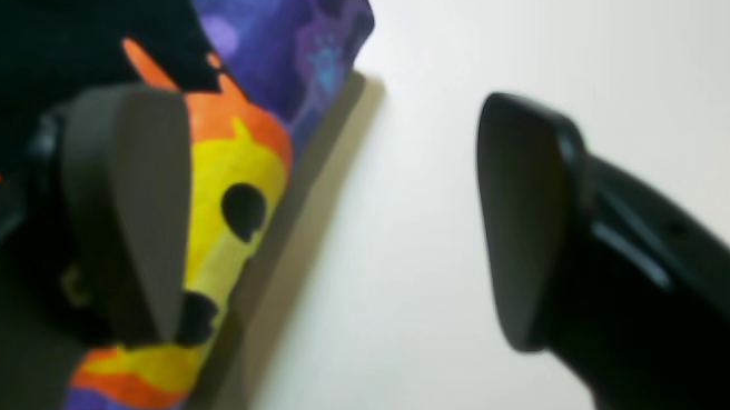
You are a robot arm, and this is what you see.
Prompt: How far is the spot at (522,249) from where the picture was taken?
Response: Approximately 9 centimetres

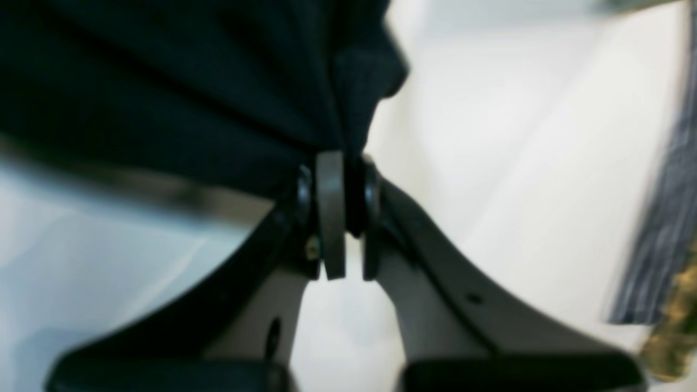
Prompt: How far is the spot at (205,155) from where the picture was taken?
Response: Approximately 14 centimetres

